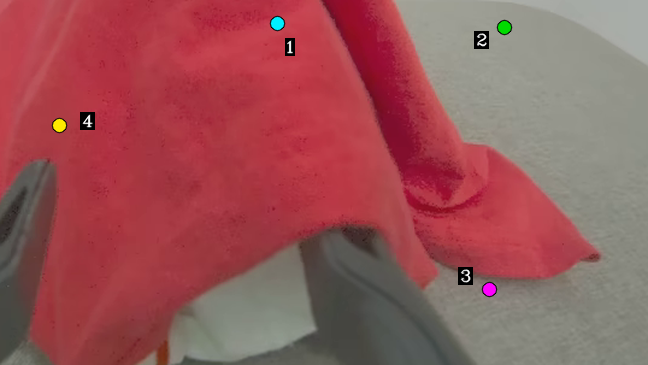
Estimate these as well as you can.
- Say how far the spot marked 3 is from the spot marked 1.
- ~16.4 centimeters
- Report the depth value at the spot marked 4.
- ~13.5 centimeters
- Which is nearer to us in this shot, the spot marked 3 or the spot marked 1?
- the spot marked 1
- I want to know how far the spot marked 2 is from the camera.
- ~54.4 centimeters
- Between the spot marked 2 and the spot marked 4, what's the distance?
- ~47.8 centimeters
